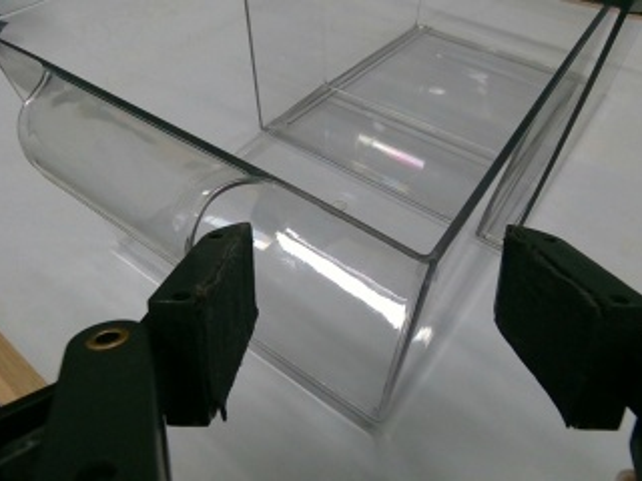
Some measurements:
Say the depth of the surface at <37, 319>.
The camera is 0.178m from the surface at <37, 319>.
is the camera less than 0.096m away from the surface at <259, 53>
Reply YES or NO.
NO
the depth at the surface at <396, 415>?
The camera is 0.152m from the surface at <396, 415>.
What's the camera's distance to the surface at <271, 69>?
0.234m or so.
